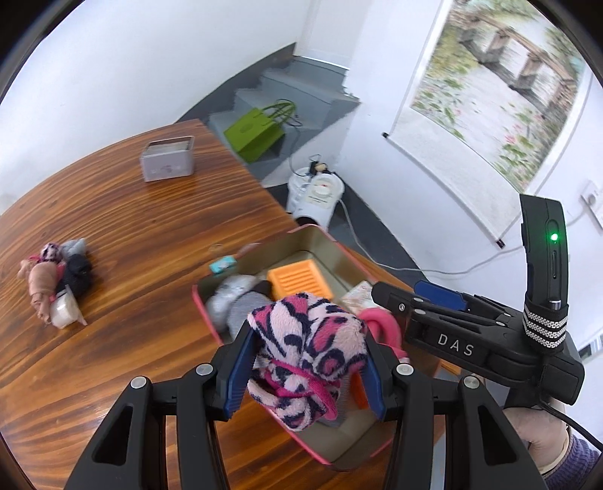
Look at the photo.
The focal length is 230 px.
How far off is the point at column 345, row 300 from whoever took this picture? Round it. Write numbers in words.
twenty-five centimetres

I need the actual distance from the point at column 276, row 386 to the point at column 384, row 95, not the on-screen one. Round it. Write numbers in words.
one hundred thirty-two centimetres

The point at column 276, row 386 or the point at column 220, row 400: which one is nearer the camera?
the point at column 220, row 400

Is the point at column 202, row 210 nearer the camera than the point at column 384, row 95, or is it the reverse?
the point at column 202, row 210

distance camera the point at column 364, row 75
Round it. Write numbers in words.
ninety-six centimetres

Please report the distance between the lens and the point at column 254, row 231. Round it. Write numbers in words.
thirty-five centimetres

